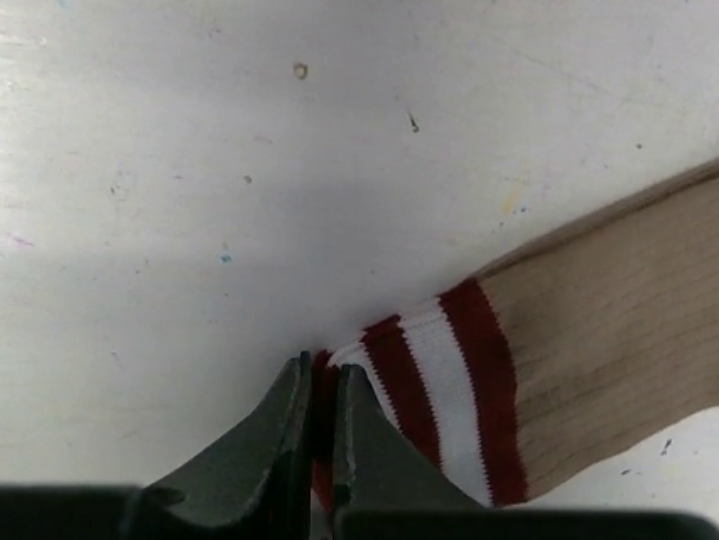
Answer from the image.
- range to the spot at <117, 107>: 117 millimeters.
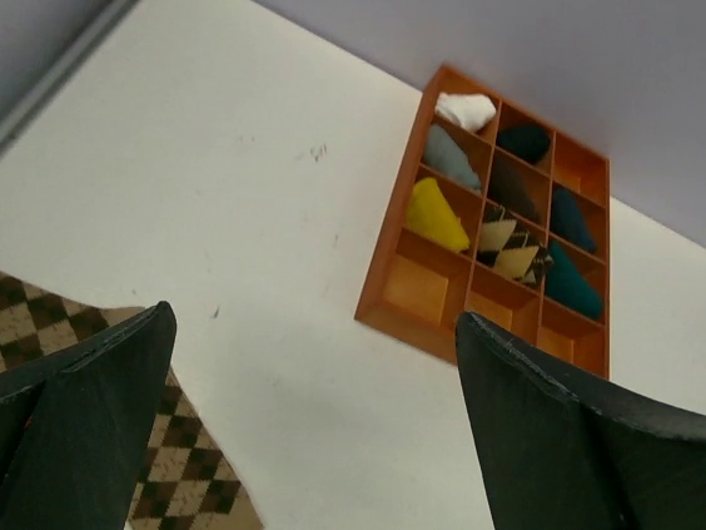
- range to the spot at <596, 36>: 541 millimeters.
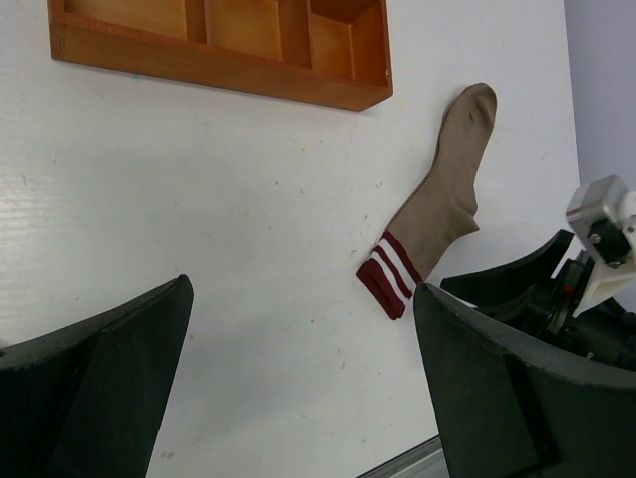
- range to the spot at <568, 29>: 708 millimeters.
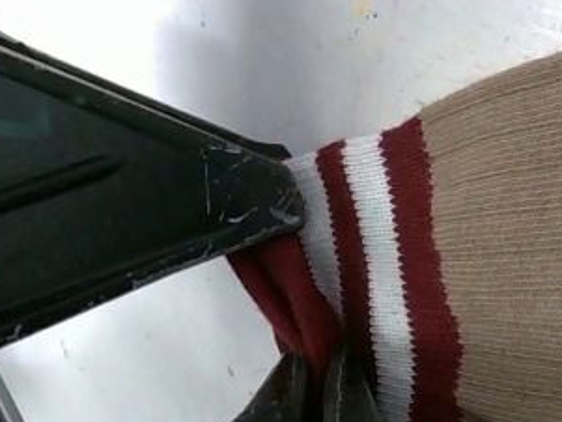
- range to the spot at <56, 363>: 335 millimeters.
